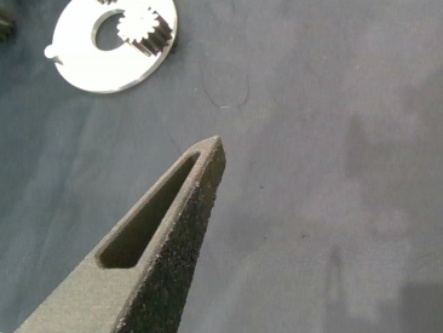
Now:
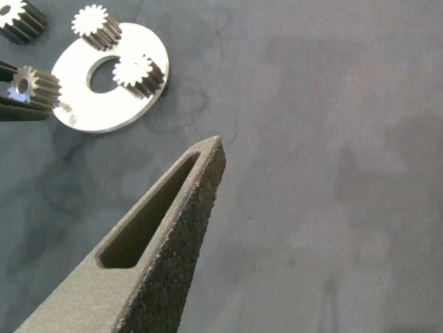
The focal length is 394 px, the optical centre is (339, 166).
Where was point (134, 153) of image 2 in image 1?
[142, 114]
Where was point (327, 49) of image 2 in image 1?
[347, 3]
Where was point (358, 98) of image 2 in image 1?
[381, 59]
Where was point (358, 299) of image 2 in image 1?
[374, 277]
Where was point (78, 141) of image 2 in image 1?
[84, 101]
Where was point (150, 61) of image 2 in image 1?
[156, 14]
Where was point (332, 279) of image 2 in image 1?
[346, 254]
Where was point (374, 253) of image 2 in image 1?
[392, 229]
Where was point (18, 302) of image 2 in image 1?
[31, 263]
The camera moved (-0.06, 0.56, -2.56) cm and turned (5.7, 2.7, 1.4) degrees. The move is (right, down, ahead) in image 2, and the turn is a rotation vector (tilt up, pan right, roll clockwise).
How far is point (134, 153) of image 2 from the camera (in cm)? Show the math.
In image 1: (142, 114)
Lens distortion: small
Corrected for the turn = (142, 114) rotated by (-5.7, -2.7, -1.4) degrees = (119, 158)
Parallax in x = 119 - 134 = -15 px
Pixels from centre = 119 - 339 = -220 px
Depth = (focal length × move right - pixels from centre × move ahead) / parallax = (394 × (-0.06) - (-220) × (-2.56)) / (-15) = (-23.64 - 563.2) / (-15) = -586.84 / (-15) = 39.1 cm
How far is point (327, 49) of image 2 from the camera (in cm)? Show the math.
In image 1: (347, 3)
Lens distortion: small
Corrected for the turn = (347, 3) rotated by (-5.7, -2.7, -1.4) degrees = (325, 47)
Parallax in x = 325 - 327 = -2 px, too small to triangulate
Depth by eye ≈ 39.8 cm
